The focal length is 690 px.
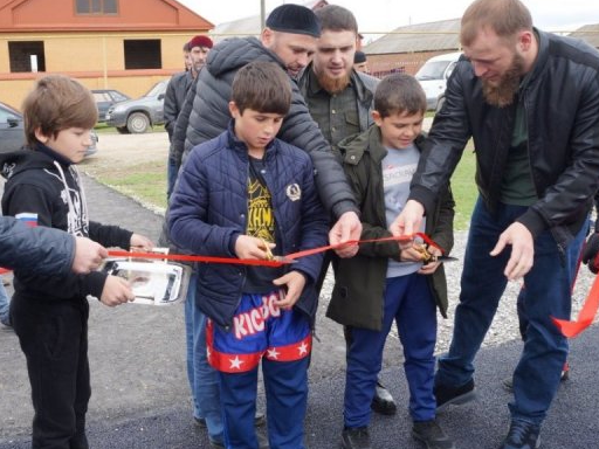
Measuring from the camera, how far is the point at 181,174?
2930 mm

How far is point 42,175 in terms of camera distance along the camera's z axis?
8.53 feet

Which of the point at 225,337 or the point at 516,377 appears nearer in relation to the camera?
the point at 225,337

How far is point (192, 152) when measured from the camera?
9.60ft

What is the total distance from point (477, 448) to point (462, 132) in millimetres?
1590

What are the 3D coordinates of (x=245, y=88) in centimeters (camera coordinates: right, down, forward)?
(-23, -56, 282)

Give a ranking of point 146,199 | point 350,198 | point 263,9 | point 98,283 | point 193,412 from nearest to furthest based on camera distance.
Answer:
point 98,283 → point 350,198 → point 193,412 → point 146,199 → point 263,9

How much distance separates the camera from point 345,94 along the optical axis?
381cm

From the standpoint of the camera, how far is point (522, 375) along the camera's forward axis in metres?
3.48

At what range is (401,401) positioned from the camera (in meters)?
3.97

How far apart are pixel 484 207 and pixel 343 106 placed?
92cm

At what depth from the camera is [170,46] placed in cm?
3365

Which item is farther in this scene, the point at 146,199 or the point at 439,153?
the point at 146,199

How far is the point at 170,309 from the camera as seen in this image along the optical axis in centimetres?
549

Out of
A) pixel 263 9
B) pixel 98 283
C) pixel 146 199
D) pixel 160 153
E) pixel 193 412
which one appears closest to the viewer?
pixel 98 283

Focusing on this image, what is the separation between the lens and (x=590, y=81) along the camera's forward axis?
3069mm

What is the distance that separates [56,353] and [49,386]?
0.44 feet

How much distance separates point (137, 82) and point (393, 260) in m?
26.7

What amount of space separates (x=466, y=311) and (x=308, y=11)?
1.82 m

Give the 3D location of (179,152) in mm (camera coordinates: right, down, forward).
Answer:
(-649, -390, 3662)

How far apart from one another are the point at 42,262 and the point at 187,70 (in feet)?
19.5

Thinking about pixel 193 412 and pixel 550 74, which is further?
pixel 193 412

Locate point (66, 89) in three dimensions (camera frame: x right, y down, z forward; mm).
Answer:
(-927, -538, 2649)
